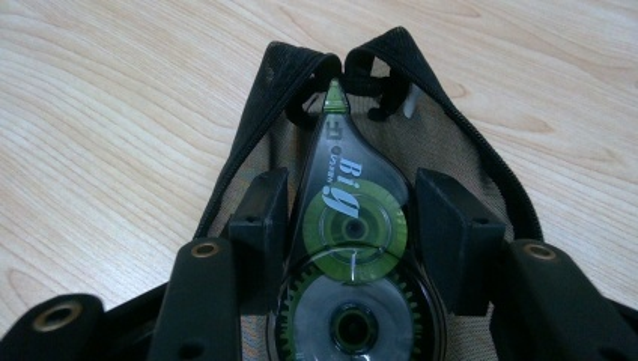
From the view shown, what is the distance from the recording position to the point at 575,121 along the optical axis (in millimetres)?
186

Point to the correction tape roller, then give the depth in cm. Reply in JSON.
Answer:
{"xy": [349, 248], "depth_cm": 8.1}

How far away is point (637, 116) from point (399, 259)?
20.0 centimetres

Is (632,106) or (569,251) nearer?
(569,251)

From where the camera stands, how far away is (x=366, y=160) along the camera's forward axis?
9.0 cm

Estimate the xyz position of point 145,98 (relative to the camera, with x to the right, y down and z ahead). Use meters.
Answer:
(-0.111, -0.052, 0.209)

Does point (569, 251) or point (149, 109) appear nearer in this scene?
point (569, 251)

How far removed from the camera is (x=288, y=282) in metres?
0.080

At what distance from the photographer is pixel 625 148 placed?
178 mm

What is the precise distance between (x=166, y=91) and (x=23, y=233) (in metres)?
0.113

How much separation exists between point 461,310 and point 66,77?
0.268m

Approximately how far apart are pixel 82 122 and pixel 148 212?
0.081 meters

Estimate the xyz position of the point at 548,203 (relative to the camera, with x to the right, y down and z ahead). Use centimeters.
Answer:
(12.0, 1.2, 17.0)

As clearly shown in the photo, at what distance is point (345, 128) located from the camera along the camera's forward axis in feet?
0.311

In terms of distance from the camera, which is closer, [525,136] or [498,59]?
[525,136]

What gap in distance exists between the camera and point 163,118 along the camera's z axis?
20.3 centimetres

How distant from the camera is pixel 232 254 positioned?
0.216ft

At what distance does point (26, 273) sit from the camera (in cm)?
17.1

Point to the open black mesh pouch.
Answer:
(483, 160)
